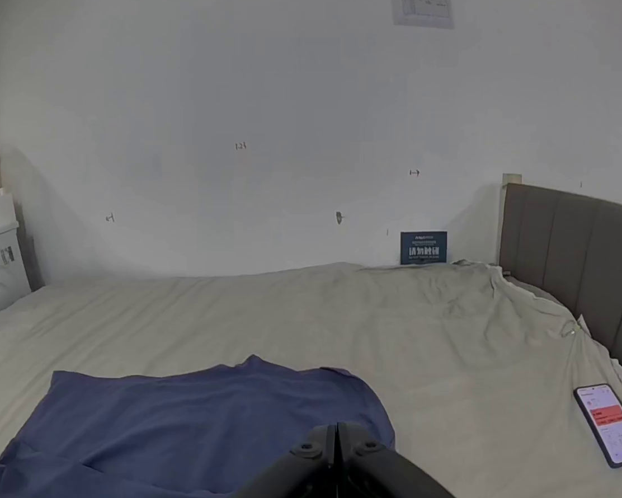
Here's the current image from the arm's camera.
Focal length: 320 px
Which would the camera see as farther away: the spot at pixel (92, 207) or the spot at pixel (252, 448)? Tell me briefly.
Farther: the spot at pixel (92, 207)
